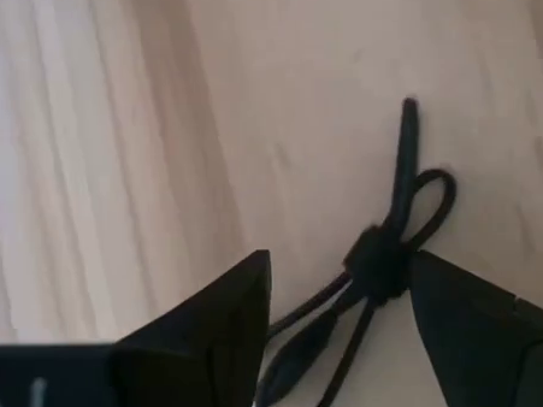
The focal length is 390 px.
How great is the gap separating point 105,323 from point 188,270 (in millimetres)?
52

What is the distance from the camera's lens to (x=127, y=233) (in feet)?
0.568

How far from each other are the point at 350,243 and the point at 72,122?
14.3 centimetres

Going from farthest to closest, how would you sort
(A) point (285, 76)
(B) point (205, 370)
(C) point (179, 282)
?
(C) point (179, 282) → (A) point (285, 76) → (B) point (205, 370)

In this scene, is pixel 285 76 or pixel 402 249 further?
pixel 285 76

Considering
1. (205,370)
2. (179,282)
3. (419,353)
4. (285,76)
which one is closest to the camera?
(205,370)

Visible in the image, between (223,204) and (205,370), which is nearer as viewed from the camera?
(205,370)

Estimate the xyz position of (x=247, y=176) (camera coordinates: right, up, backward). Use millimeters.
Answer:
(-9, 10, -146)

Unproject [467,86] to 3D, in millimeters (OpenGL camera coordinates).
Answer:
(59, 35, -112)

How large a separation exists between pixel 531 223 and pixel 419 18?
7.1cm

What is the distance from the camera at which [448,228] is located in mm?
114

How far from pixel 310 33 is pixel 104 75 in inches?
3.89

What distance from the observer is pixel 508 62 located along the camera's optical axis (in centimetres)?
10.7

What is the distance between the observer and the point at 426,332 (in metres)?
0.091

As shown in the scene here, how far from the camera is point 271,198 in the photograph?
0.142 m

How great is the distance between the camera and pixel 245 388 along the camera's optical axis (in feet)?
0.259

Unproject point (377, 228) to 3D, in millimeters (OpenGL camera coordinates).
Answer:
(34, -8, -122)

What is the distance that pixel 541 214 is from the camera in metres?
0.103

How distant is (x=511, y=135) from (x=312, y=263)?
7.4 cm

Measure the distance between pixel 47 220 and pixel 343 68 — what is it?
0.157 metres

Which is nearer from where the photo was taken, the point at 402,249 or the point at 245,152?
the point at 402,249

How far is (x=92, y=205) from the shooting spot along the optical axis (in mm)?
183

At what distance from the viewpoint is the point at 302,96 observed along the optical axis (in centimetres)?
13.7
